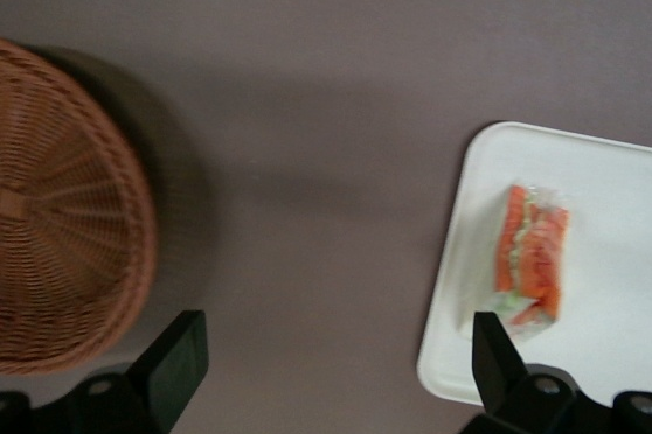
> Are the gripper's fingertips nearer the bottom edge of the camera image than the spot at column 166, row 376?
no
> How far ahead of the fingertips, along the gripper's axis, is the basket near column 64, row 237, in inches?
9.3 in
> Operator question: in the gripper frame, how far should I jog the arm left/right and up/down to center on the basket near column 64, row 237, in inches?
left: 10.5 in / down: 1.8 in
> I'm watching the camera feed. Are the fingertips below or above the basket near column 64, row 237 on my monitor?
below
